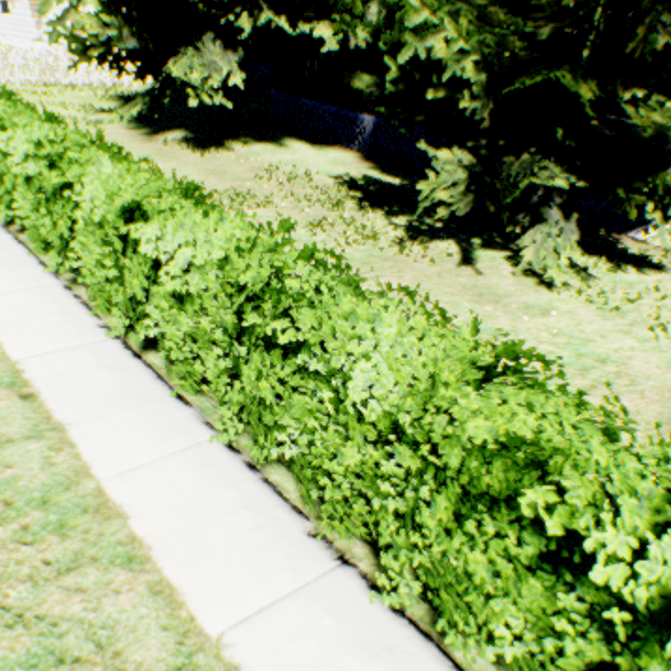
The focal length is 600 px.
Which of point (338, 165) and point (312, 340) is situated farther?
point (338, 165)

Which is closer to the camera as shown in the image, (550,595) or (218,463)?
(550,595)

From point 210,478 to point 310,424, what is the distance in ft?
3.82

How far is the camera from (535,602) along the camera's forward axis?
3267 mm

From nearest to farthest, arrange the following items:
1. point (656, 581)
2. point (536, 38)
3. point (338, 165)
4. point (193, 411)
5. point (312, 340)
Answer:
point (656, 581), point (312, 340), point (193, 411), point (536, 38), point (338, 165)

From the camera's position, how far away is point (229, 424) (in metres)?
5.30

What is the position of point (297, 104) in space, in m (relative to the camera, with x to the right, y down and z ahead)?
(-1.39, -7.86, 21.11)

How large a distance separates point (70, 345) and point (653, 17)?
27.4ft

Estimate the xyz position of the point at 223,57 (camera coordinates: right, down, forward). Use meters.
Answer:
(-2.95, -7.17, 15.95)

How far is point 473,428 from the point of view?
319cm

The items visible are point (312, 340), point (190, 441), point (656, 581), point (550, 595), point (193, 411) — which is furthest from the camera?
point (193, 411)

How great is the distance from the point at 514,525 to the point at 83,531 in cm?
305

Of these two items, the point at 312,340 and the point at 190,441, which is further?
the point at 190,441

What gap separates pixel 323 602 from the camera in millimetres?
4022

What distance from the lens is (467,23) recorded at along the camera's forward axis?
9325 millimetres

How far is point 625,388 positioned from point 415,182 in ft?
32.7

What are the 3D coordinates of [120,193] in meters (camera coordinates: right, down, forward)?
(-2.27, -1.46, 6.27)

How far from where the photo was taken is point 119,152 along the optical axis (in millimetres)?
7769

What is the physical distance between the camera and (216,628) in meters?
3.72

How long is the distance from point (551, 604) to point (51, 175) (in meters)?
7.29

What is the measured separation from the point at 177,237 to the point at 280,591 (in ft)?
10.5

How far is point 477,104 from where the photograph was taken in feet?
31.7

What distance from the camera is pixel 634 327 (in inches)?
366
